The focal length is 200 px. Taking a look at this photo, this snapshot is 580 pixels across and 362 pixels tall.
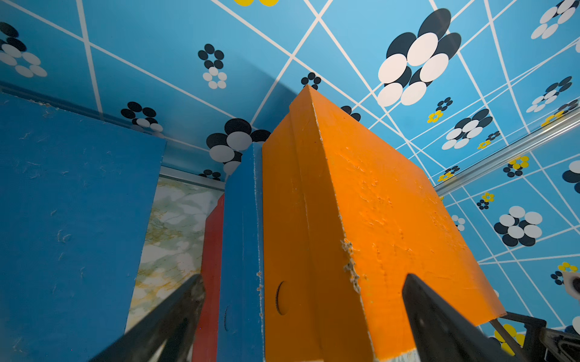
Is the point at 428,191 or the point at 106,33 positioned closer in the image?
the point at 106,33

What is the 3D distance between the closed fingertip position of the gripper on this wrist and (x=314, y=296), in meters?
0.07

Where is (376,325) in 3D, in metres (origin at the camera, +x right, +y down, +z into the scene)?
(0.046, 0.088, 0.123)

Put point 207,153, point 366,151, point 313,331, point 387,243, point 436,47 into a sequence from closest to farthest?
1. point 313,331
2. point 387,243
3. point 366,151
4. point 436,47
5. point 207,153

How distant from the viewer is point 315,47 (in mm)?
338

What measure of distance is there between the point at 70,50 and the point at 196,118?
17.6 cm

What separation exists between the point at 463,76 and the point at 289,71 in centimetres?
37.7

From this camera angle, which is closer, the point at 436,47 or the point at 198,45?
the point at 198,45

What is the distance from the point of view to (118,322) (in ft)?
0.70

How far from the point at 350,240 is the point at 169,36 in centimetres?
35.0

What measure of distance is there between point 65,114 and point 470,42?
0.67m

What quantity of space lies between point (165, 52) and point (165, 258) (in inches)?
12.80

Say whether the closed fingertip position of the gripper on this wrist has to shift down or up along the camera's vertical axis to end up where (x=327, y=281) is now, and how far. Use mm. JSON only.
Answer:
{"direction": "down", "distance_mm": 26}

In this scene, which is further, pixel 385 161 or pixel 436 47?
pixel 436 47

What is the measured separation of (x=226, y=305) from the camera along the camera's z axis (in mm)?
258

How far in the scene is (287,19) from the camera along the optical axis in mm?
301

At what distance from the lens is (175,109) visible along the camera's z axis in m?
0.38

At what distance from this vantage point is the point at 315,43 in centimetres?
33.3

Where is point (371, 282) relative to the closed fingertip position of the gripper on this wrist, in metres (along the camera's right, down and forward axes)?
(0.049, 0.022, 0.044)

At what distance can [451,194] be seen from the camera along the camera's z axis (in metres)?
0.79

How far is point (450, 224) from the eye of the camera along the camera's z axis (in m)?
0.35

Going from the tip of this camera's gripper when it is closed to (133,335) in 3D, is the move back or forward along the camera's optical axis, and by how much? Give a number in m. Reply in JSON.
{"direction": "back", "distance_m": 0.034}

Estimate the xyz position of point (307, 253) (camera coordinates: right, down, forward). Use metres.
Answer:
(0.007, 0.066, 0.173)

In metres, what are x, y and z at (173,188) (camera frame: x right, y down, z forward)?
(-0.277, 0.037, 0.443)

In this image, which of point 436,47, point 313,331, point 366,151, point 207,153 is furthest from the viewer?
point 207,153

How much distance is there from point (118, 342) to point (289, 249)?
0.470 feet

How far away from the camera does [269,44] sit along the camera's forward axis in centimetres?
32.2
